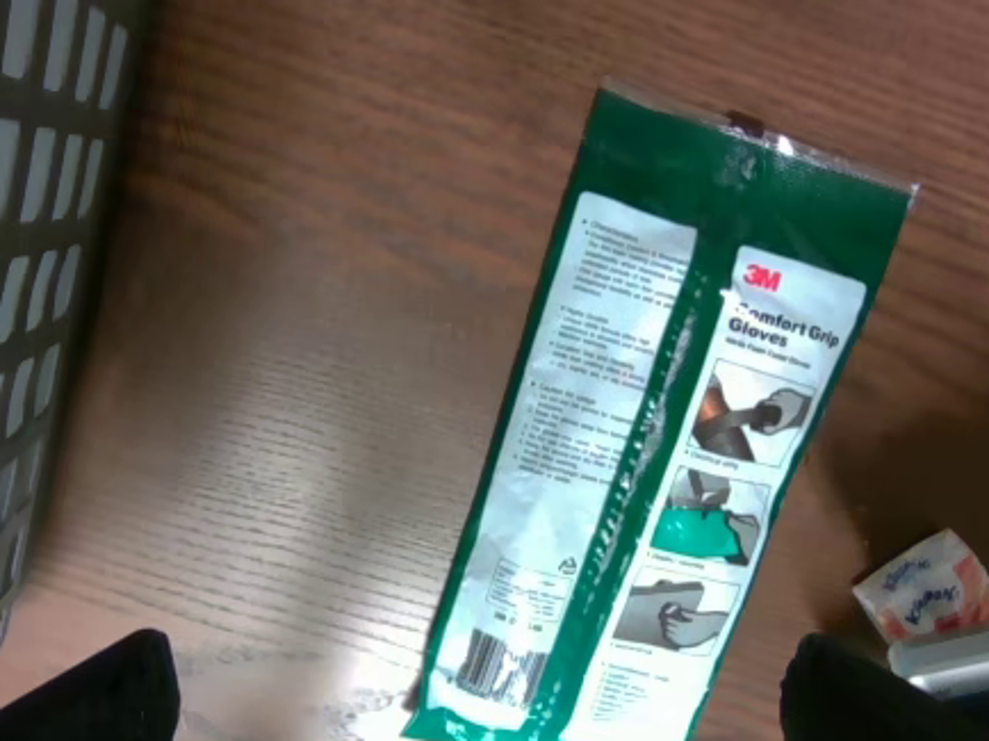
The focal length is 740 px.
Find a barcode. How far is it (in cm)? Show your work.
Pixel: (497, 676)
Endpoints: (466, 659), (535, 682)
Span in the image = √((535 - 466)² + (682 - 659)²) = 73 px
True span ≈ 3.4 cm
Depth = focal length × true span / span in the image = 740 × 3.4 / 73 = 34.5 cm
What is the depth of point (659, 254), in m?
0.304
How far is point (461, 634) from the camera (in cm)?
34.0
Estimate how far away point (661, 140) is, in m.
0.300
